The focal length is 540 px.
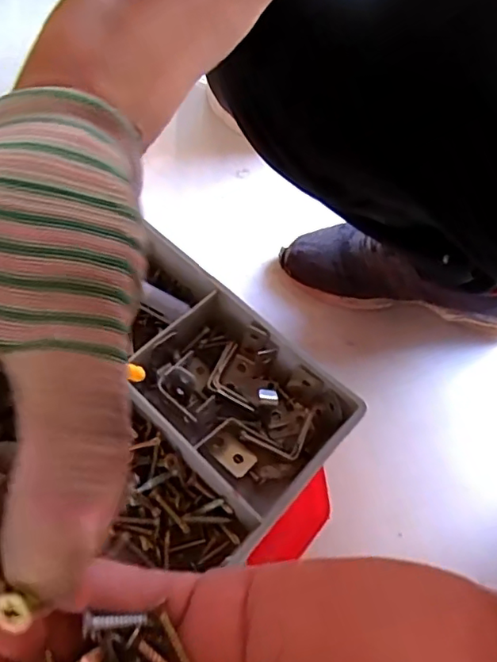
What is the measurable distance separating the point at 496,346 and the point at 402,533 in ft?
0.820

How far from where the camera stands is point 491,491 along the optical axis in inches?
23.93

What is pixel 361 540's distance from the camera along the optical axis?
0.554 meters

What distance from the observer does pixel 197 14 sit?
21.6cm

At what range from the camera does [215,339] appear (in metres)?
0.331

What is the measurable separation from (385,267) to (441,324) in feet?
0.352

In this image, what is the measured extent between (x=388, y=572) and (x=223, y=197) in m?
0.661

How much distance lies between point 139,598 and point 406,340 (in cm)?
54.1

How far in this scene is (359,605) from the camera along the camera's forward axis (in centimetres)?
15.5

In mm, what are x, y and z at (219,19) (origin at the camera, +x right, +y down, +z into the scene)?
(-14, -143, 230)

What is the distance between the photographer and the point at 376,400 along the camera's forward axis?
636 mm

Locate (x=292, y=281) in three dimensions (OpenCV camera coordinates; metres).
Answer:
(0.047, -0.067, 0.665)

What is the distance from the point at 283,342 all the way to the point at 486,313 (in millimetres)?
416

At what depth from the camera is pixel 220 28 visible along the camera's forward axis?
0.235 meters

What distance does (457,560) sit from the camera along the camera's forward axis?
0.558 metres

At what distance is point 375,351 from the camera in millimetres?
656

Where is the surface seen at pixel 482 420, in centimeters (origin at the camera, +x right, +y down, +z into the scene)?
(24.3, 8.6, 64.7)
